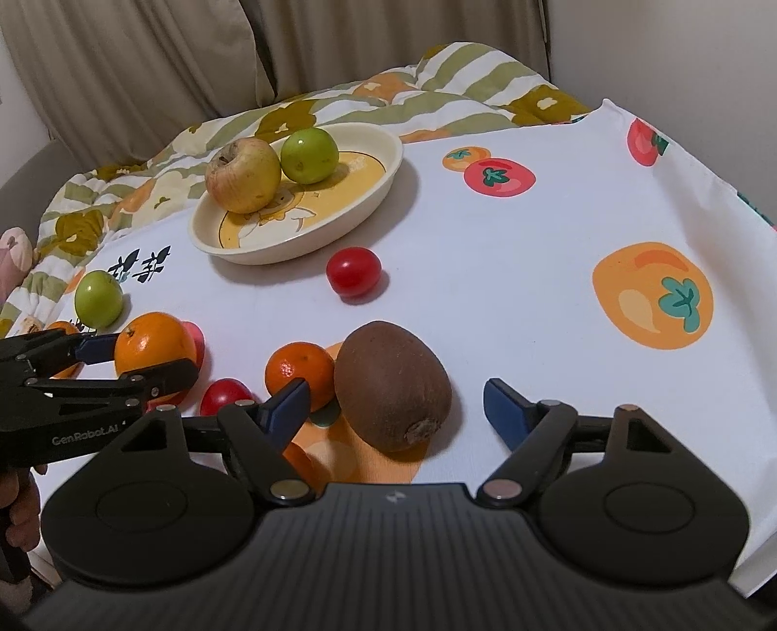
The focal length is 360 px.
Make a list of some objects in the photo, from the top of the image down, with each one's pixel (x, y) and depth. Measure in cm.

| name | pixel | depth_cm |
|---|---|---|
| beige curtain | [311, 45] | 105.9 |
| green fruit | [310, 156] | 29.5 |
| red cherry tomato | [492, 176] | 28.7 |
| yellow red apple | [244, 176] | 27.5 |
| cream plate | [300, 220] | 29.0 |
| red cherry tomato | [351, 272] | 21.5 |
| green fruit | [98, 301] | 25.1 |
| brown kiwi fruit | [394, 392] | 12.6 |
| red cherry tomato | [222, 392] | 17.1 |

